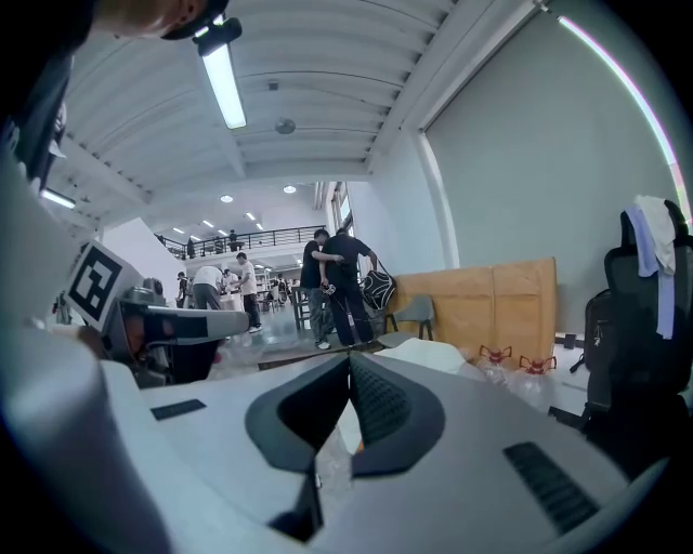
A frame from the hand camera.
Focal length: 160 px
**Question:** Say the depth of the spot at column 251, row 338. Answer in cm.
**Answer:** 258.3

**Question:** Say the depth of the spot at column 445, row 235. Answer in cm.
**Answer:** 136.2

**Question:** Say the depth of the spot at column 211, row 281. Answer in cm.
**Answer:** 212.5

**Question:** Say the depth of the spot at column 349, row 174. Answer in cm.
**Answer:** 236.0

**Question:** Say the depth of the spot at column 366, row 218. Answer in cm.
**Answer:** 296.0

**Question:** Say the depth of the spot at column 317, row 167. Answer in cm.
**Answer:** 224.6

